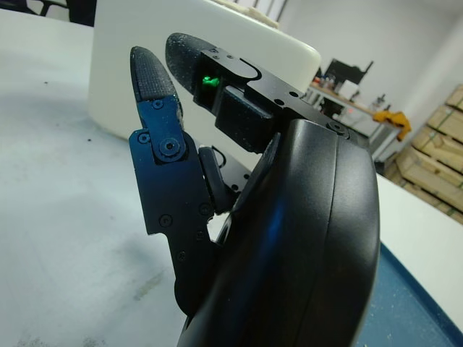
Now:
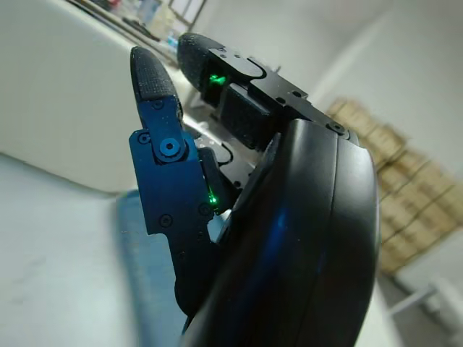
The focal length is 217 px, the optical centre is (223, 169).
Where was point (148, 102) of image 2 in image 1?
on the gripper
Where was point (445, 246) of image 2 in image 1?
out of view
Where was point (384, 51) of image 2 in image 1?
out of view
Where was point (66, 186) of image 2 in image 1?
hidden
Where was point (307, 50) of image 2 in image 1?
[403, 42]
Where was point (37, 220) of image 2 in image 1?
hidden
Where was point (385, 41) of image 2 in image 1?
out of view
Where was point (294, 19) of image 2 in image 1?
[382, 12]
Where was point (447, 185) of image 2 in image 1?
out of view
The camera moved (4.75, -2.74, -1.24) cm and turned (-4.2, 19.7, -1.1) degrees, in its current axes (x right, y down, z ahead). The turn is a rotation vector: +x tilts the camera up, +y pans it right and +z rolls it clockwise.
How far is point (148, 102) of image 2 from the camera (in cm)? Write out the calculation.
Match in image 1: it moves with the camera, so can't triangulate
Estimated depth ≈ 7.8 cm
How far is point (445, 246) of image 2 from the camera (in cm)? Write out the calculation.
Match in image 1: out of view, so can't triangulate
Estimated depth ≈ 250.8 cm
